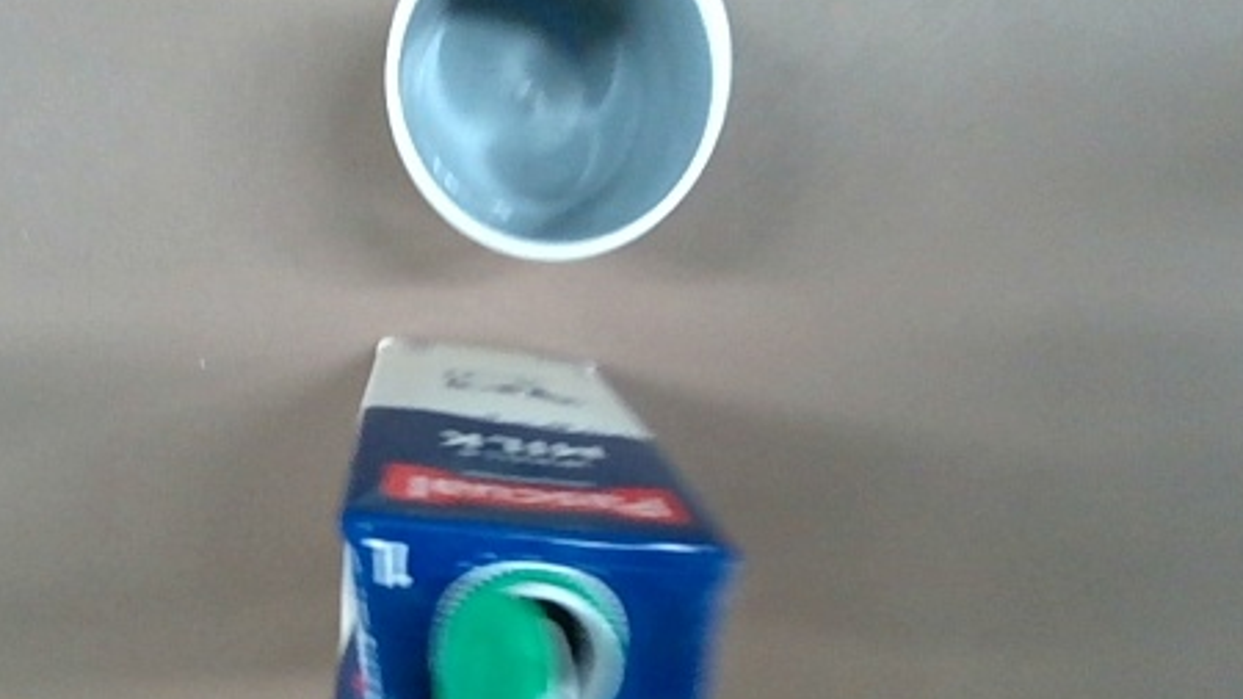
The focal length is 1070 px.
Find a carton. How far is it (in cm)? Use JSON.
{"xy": [534, 589], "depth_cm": 17.7}
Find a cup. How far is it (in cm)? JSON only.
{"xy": [559, 64], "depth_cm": 33.7}
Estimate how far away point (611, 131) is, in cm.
34.0
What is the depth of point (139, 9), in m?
0.33
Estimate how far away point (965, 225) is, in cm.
36.5
